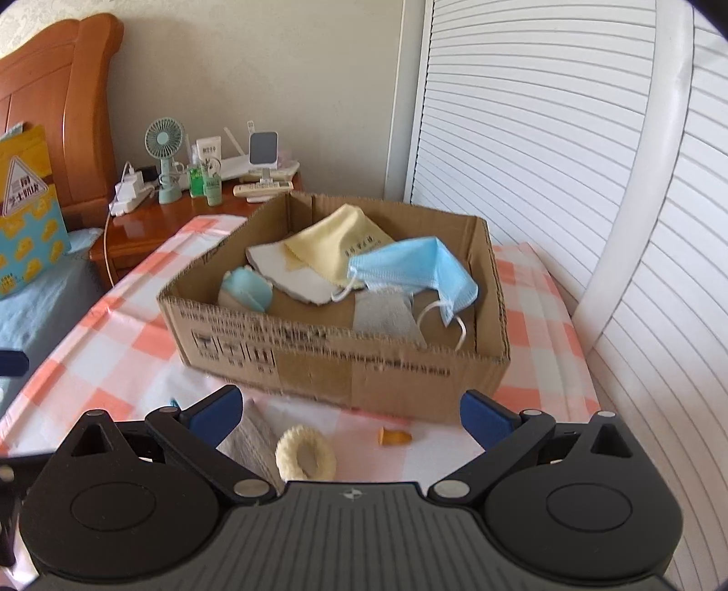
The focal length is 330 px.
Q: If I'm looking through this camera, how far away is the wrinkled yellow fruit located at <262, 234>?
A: I'd need a view that shows the wrinkled yellow fruit, and this one doesn't.
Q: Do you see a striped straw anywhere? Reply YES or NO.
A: NO
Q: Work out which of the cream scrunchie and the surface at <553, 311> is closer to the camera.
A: Going with the cream scrunchie.
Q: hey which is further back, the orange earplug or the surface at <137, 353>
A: Farther: the surface at <137, 353>
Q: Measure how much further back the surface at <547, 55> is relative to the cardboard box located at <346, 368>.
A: About 0.121 meters further away.
